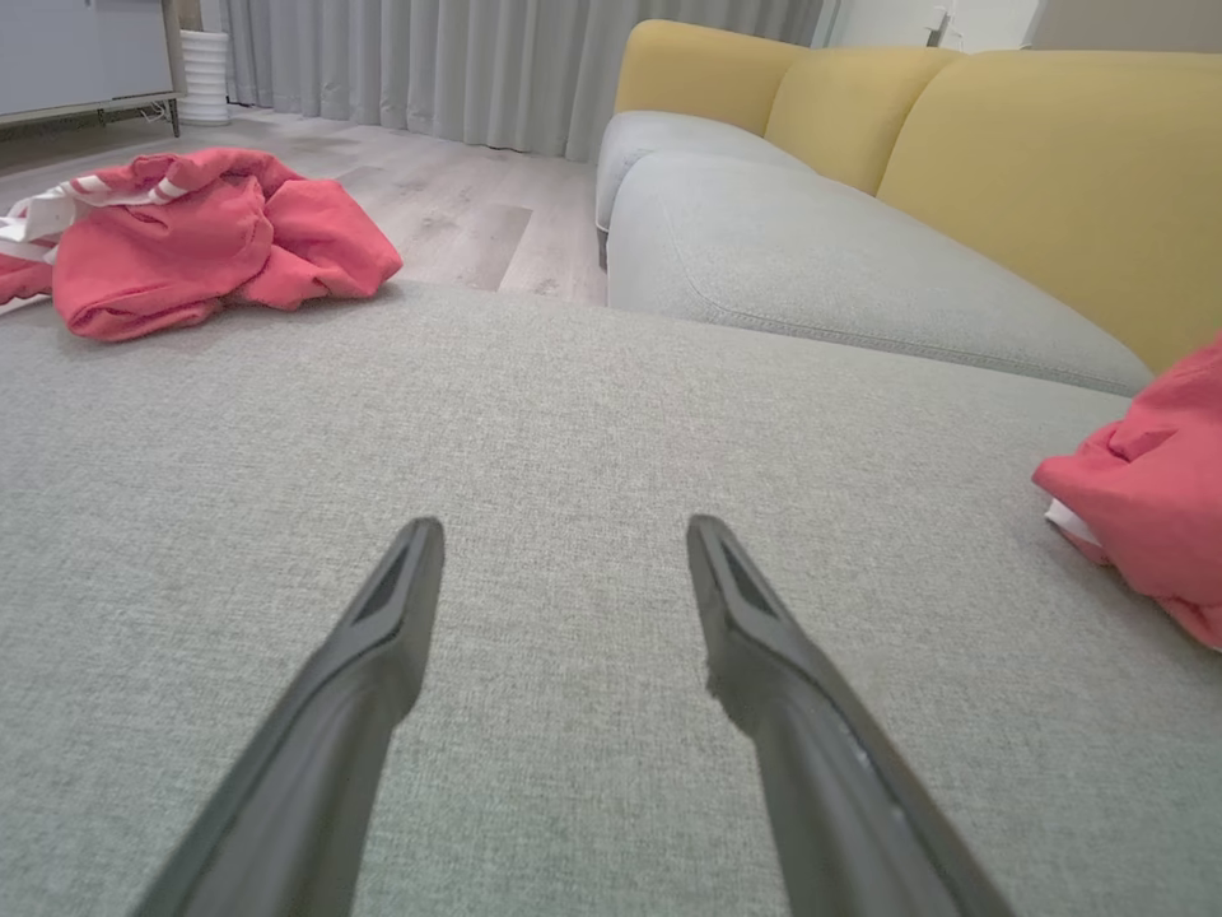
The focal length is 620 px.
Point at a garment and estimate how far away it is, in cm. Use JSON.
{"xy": [168, 237], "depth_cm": 29.4}
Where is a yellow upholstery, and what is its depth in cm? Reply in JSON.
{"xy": [852, 87], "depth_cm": 171.9}
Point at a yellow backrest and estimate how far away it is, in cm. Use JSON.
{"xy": [1157, 176], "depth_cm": 74.6}
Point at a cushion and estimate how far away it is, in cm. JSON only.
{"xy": [750, 246], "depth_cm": 72.1}
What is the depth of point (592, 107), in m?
3.29
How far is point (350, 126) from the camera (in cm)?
326.7
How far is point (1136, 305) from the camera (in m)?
0.75
